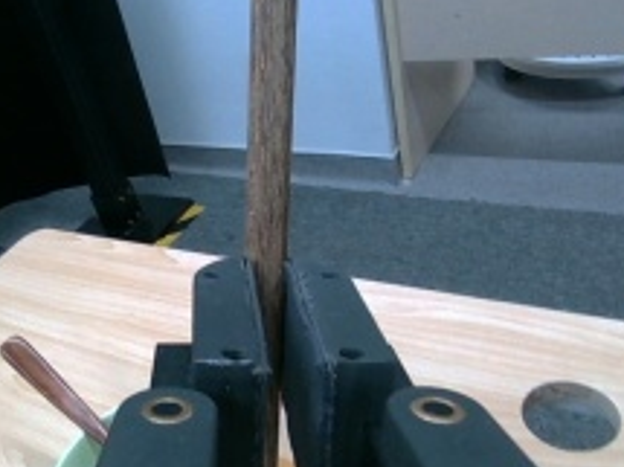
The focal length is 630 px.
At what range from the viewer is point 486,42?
4.706ft

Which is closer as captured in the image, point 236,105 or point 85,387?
point 85,387

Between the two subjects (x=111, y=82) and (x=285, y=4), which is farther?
(x=111, y=82)

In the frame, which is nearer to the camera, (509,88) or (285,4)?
(285,4)

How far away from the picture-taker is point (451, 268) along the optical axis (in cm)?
140.5

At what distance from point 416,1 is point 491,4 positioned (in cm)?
15.5

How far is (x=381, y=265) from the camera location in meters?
1.450

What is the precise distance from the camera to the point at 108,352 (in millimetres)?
487

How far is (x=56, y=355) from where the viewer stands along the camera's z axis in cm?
49.5

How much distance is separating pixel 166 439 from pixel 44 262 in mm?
608

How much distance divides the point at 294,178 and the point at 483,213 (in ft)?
1.766

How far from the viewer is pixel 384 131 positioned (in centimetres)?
165.0

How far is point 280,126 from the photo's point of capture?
0.098 meters

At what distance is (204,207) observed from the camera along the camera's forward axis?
179.8 cm

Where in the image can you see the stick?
(268, 97)

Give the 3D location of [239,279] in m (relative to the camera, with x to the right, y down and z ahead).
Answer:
(-0.012, 0.008, 0.101)

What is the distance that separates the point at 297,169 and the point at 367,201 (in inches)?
10.21

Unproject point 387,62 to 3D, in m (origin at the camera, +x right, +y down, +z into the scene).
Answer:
(0.167, -0.395, 1.529)
